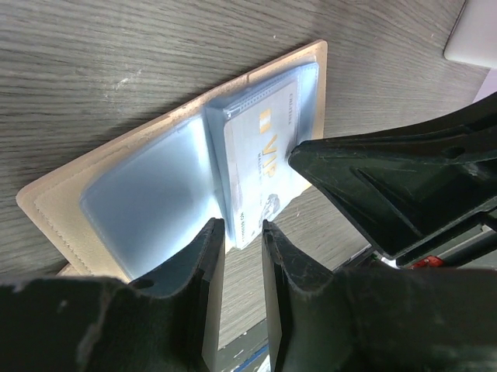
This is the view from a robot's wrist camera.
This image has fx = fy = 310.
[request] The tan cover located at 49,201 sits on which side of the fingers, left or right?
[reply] left
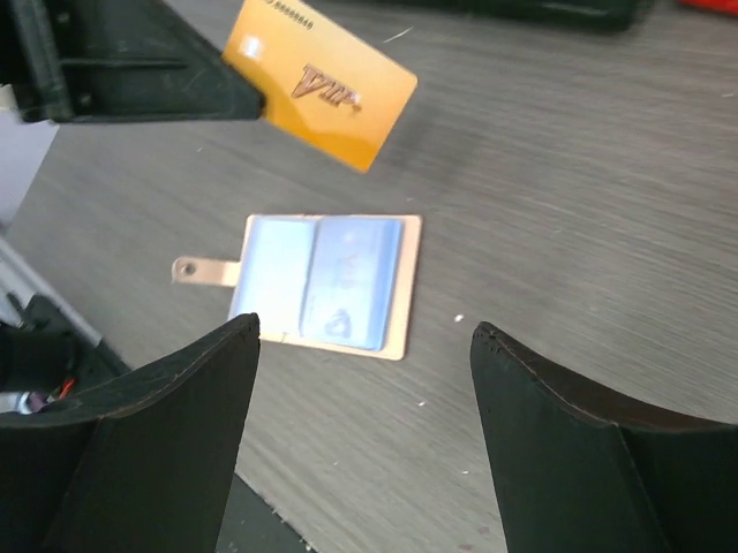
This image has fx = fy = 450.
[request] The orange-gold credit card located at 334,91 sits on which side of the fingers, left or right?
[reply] left
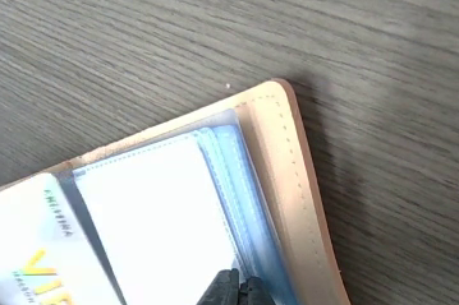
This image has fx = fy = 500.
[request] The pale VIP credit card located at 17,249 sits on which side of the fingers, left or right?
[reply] left
